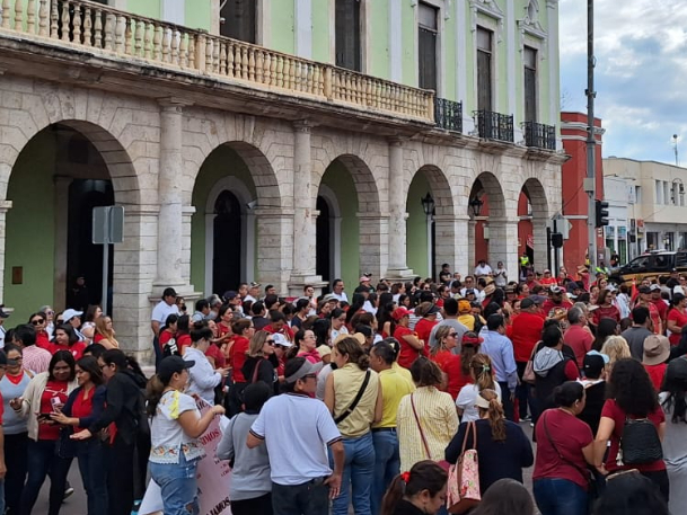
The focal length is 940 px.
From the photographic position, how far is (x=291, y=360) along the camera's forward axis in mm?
7851

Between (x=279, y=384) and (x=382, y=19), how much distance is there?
19.0m

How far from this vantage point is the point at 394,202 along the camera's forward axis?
78.8ft

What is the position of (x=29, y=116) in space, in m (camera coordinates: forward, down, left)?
(15.38, -2.27, 4.94)

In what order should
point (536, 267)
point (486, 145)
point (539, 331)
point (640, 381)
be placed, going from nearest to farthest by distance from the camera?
point (640, 381), point (539, 331), point (486, 145), point (536, 267)

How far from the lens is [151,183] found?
1759 cm

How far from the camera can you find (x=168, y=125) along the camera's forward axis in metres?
17.7

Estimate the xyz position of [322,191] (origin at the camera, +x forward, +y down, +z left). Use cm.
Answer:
(2461, -176, 53)

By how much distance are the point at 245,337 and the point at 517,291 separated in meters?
7.37

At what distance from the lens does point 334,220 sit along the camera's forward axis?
81.7 feet

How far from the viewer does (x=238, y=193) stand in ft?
72.1

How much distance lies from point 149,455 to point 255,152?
12.8m

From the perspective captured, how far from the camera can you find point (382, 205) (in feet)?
77.8

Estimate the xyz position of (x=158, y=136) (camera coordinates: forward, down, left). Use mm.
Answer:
(17676, -2256, 3379)

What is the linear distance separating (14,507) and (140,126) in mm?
9524

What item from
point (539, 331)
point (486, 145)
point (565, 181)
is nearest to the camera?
point (539, 331)

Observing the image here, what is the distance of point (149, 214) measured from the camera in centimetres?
1751

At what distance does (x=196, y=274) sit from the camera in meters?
20.6

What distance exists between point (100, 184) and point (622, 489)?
16929mm

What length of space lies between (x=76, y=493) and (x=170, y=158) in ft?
28.3

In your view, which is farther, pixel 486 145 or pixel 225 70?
pixel 486 145

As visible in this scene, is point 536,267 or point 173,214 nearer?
point 173,214

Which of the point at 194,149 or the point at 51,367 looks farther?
the point at 194,149
